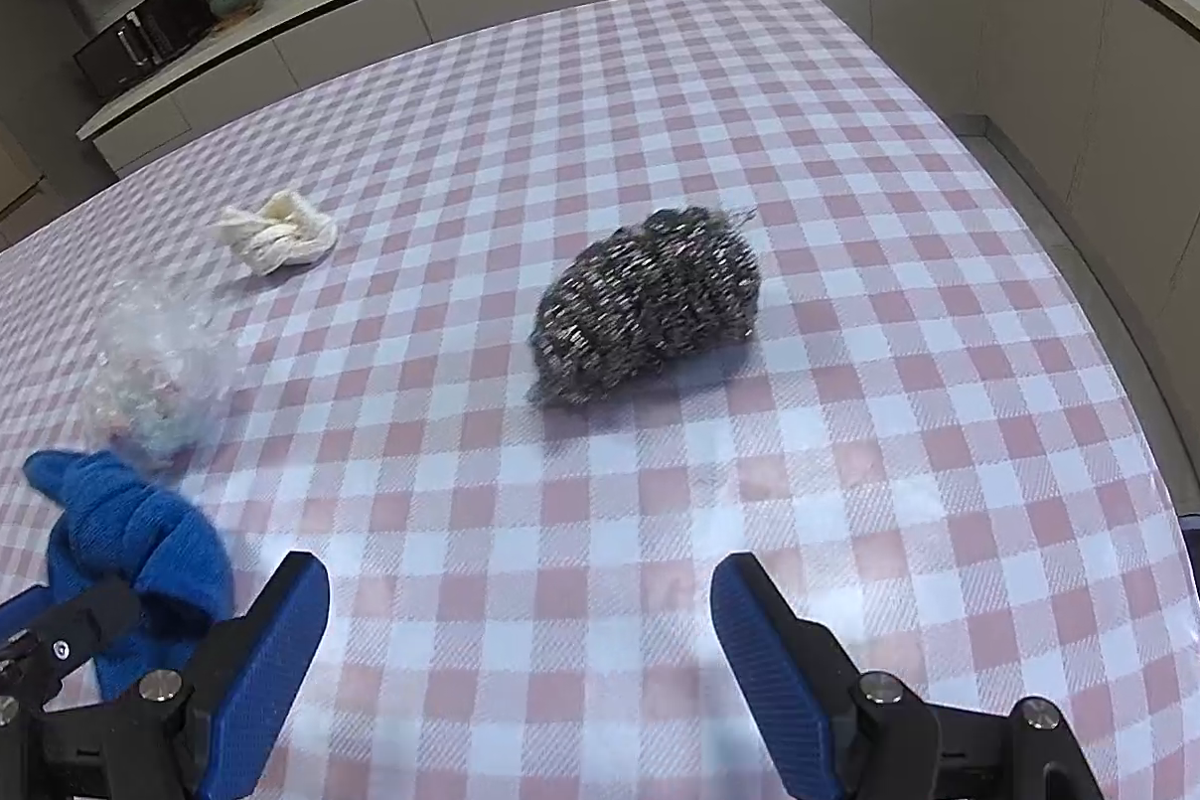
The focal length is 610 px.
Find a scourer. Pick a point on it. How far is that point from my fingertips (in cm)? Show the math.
Where the fingertips would meet: at (520, 566), depth ≈ 12.9 cm
Scourer: at (651, 301), depth ≈ 16.5 cm
Forward = object depth − fingertip depth = 16.5 − 12.9 = 3.6 cm
Right of the fingertips ≈ 3.7 cm
Down from the fingertips ≈ -6.3 cm
Distance = √(forward² + right² + down²) = √(3.6² + 3.7² + (-6.3)²) = 8.1 cm
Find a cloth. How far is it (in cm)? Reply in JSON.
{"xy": [134, 550], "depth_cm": 17.1}
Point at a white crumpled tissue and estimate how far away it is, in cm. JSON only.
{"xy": [278, 237], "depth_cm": 28.3}
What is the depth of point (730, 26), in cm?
34.2
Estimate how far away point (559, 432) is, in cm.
18.8
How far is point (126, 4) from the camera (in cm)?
169.1
